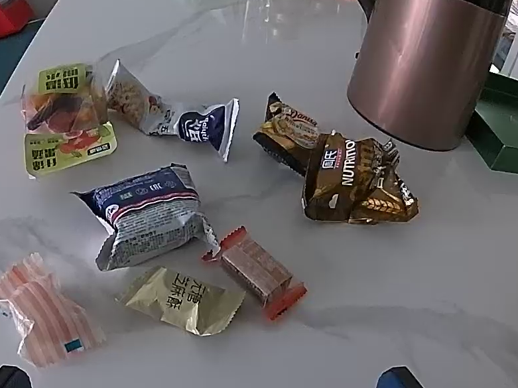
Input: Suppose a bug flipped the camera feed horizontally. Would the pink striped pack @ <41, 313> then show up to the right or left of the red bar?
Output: right
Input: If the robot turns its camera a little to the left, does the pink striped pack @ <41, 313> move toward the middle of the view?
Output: yes
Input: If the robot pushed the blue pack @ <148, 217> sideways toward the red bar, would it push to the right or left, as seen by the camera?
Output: right
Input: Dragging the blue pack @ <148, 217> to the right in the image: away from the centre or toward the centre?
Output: toward the centre
